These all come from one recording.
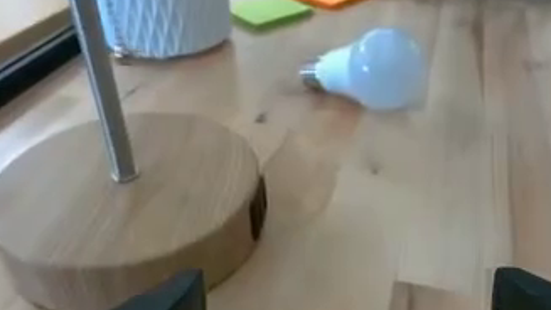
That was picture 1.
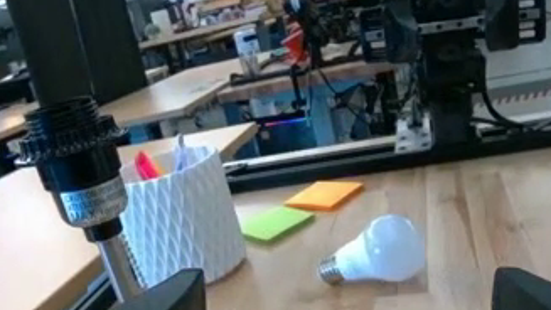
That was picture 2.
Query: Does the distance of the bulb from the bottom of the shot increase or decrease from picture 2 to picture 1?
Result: increase
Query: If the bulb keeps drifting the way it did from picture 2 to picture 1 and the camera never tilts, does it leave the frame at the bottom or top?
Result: top
